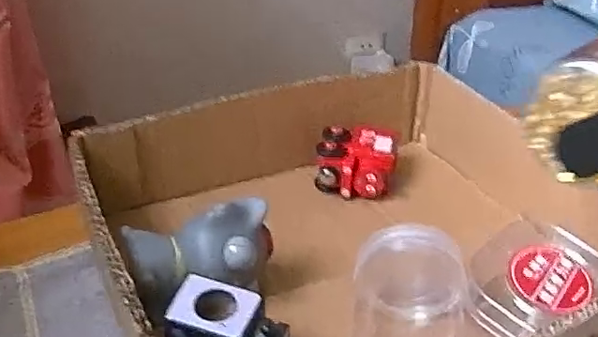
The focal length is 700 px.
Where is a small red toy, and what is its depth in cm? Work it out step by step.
Position in the image: (356, 160)
Opposite edges: (320, 162), (396, 162)
Span in pixels = 396 - 320 = 76 px
True span ≈ 4.7 cm
Depth = focal length × true span / span in pixels = 700 × 4.7 / 76 = 43.3 cm
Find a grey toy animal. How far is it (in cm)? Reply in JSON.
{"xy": [227, 244], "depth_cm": 32.6}
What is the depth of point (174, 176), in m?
0.433
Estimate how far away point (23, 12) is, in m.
0.834
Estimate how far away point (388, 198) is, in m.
0.437
